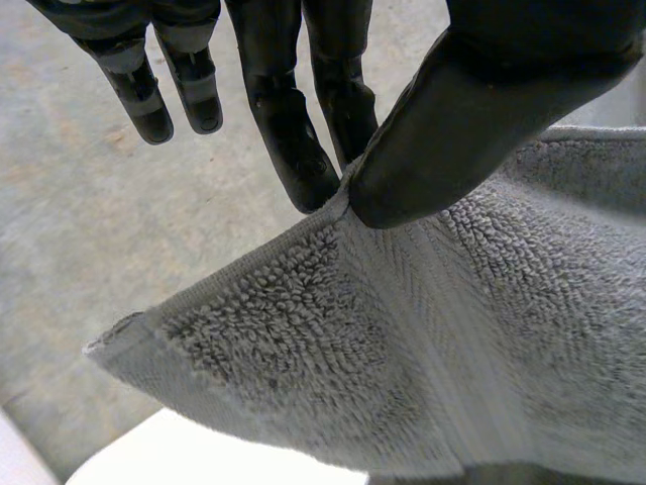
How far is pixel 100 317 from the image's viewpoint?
60.1cm

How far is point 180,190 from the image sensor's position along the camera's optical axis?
0.65 metres

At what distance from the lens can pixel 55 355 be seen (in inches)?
22.77

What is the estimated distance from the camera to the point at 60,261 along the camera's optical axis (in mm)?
578

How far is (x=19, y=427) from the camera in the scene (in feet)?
1.84

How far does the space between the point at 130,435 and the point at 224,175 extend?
43.6cm

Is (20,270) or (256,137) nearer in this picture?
(20,270)

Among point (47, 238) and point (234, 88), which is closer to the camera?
point (47, 238)

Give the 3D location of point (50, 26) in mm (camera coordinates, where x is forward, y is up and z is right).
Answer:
(572, 319, -397)

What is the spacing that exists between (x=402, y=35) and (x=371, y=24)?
2.91 inches

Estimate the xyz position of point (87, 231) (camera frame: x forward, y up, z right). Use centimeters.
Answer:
(59.2, 2.1, -35.6)

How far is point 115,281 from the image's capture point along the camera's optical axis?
1.999 ft

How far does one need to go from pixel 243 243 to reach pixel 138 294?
0.610ft

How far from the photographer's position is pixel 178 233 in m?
0.65

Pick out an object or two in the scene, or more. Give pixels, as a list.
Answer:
- towel [404,334]

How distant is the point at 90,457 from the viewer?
59.5cm

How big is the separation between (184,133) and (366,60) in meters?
0.39
